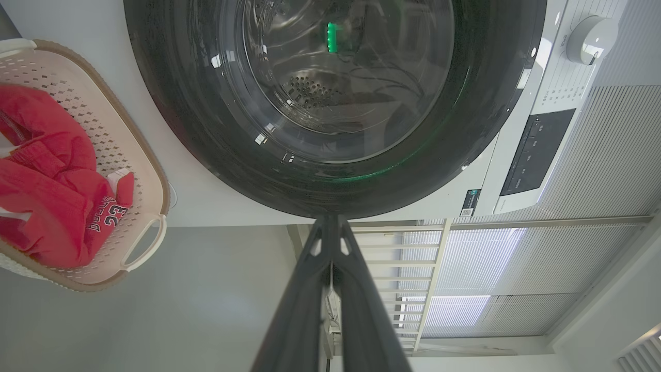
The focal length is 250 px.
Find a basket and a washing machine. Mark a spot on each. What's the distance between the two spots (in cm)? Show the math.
Basket: at (109, 125), depth ≈ 36.8 cm
Washing machine: at (375, 110), depth ≈ 37.1 cm
Gap in the image plane ≈ 39.5 cm
Depth gap = 37.1 − 36.8 = 0.3 cm
Straight-line distance = √(gap in the image plane² + depth gap²) = √(39.5² + 0.3²) = 39.5 cm
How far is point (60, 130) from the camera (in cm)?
31.6
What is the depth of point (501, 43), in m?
0.265
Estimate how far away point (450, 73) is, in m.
0.308
